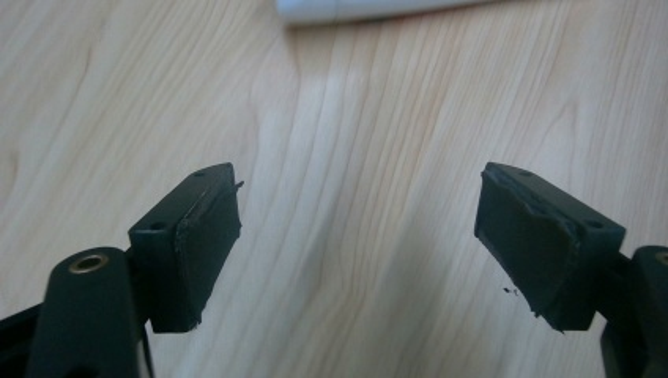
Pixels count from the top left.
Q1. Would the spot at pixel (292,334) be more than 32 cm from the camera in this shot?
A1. no

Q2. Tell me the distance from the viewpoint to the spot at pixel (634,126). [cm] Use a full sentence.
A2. In camera coordinates, the spot at pixel (634,126) has a depth of 14.0 cm.

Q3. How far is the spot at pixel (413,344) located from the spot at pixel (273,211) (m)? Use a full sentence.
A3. A string stretched from the spot at pixel (413,344) to the spot at pixel (273,211) would measure 0.077 m.

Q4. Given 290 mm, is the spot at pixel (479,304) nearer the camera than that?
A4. yes

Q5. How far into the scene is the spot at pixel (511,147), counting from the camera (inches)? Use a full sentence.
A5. The distance from the camera to the spot at pixel (511,147) is 5.7 in.

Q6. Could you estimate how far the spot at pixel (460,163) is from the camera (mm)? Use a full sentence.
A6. The depth of the spot at pixel (460,163) is 146 mm.

